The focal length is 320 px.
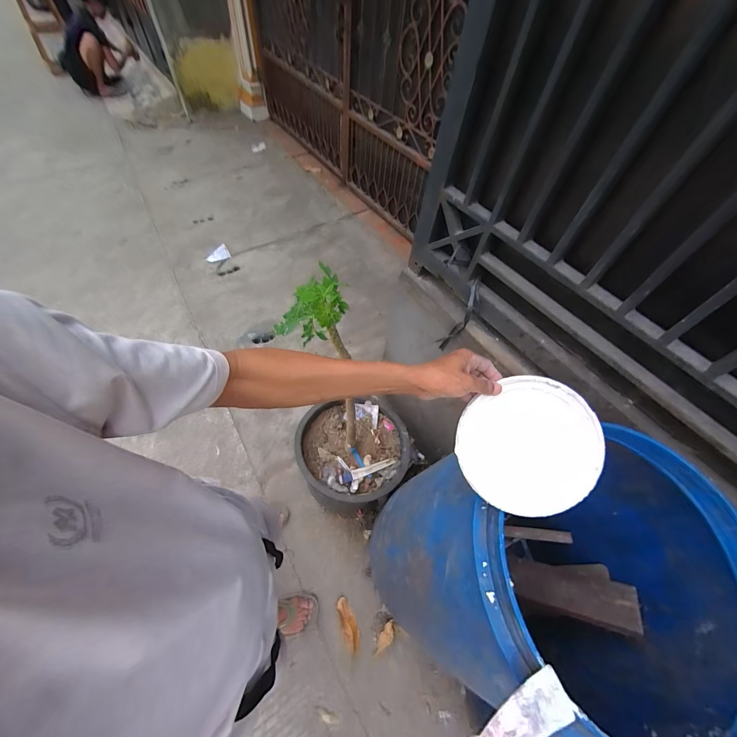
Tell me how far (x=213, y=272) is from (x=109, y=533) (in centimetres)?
207.5

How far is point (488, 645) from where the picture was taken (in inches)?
16.39

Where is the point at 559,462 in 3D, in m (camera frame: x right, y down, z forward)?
(0.252, 0.125, 0.422)

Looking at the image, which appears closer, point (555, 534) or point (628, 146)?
point (628, 146)

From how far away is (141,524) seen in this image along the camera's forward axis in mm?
252

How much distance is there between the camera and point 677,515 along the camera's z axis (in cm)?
60.3

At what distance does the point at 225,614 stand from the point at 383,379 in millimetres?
283

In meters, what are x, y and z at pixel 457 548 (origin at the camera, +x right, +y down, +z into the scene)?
(0.136, 0.275, 0.489)

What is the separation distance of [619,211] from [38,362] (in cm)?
79.8

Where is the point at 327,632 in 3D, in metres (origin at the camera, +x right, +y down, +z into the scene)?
(-0.140, 0.903, 1.094)

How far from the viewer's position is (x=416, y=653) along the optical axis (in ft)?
3.461

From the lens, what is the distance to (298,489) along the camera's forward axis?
4.414ft

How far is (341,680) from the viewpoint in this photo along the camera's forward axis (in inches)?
40.24

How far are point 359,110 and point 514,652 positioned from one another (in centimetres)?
278.1

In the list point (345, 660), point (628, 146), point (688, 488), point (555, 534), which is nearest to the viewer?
point (628, 146)

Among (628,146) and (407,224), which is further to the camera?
(407,224)

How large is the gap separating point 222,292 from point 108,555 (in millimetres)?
1944

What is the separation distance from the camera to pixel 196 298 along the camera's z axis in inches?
75.26

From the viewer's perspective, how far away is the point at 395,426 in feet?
4.084

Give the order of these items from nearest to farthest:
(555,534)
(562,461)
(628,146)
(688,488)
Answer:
(562,461)
(628,146)
(688,488)
(555,534)

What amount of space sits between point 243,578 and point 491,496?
311mm

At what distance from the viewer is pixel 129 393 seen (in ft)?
0.775
